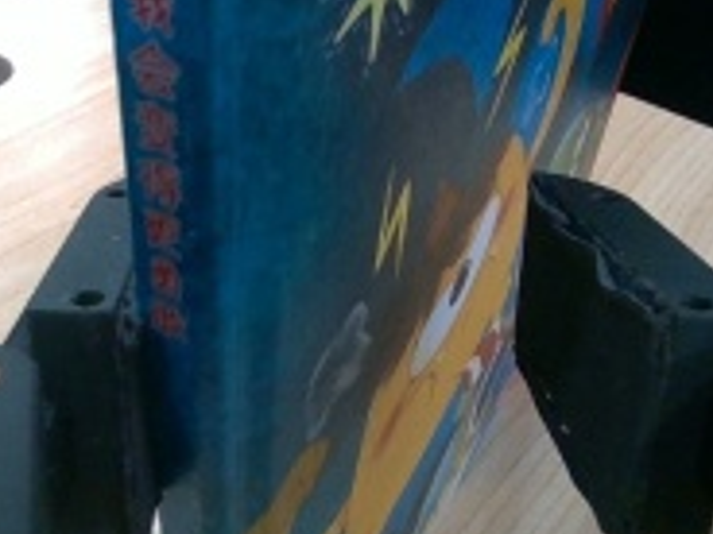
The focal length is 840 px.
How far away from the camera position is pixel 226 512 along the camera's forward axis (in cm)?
7.9

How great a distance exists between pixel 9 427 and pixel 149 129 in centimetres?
2.6

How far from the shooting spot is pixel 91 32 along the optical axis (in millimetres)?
475

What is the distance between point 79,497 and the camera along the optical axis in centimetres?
8.1

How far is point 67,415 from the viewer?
3.05 inches

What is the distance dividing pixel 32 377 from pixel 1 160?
332 mm

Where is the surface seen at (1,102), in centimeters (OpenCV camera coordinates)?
(-17.7, -8.2, 40.6)

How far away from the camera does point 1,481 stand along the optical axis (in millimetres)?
59

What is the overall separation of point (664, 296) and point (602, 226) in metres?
0.02

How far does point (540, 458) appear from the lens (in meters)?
0.28

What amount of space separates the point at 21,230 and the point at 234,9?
12.06 inches

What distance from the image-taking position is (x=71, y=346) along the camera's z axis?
0.247 ft

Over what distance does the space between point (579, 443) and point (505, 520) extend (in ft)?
0.56

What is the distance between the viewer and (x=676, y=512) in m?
0.09

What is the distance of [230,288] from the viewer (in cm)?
6.6

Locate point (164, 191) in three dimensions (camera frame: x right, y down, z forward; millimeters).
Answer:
(-15, -6, 64)

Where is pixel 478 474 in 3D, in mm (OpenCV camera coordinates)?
(38, 65, 267)
